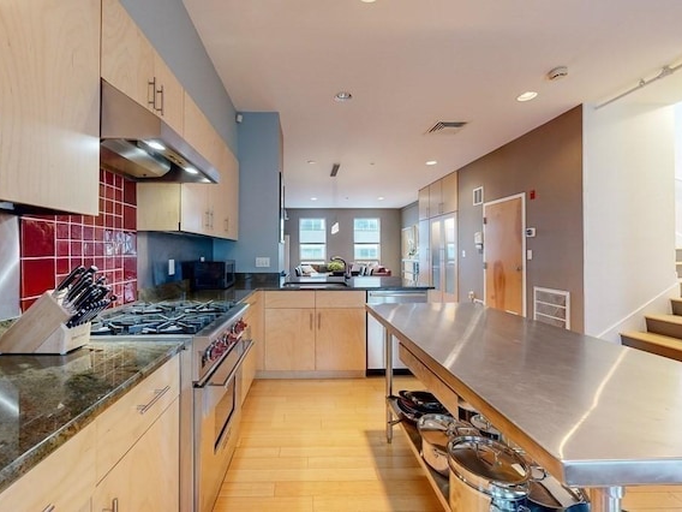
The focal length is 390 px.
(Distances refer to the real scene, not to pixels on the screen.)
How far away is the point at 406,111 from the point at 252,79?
1604 mm

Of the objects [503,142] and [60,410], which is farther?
[503,142]

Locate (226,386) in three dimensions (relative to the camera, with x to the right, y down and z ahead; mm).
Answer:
(-531, 603, 1809)

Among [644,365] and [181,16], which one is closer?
[644,365]

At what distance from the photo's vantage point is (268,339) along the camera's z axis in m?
3.55

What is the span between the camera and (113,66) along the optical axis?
141cm

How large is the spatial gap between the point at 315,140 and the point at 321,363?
285cm

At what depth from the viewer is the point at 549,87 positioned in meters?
3.45

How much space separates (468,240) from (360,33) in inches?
180

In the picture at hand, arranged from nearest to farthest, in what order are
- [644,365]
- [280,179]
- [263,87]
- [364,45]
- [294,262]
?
[644,365] < [364,45] < [263,87] < [280,179] < [294,262]

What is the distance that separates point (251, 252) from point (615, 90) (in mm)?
3780

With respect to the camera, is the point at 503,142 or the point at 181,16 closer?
the point at 181,16

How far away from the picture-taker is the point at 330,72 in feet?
10.4

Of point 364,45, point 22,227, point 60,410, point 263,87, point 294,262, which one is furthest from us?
point 294,262

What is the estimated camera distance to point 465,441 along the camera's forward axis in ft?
4.85

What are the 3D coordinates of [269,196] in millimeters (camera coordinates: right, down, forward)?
(-726, -606, 3963)

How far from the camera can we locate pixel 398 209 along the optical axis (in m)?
12.5

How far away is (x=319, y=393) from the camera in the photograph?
3244mm

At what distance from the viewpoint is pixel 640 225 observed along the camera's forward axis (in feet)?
12.8

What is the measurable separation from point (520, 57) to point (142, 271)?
121 inches

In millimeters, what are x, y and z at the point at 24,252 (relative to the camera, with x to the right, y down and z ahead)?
(-1146, -11, 1428)

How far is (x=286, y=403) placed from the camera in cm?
304

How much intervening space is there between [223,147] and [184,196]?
108cm
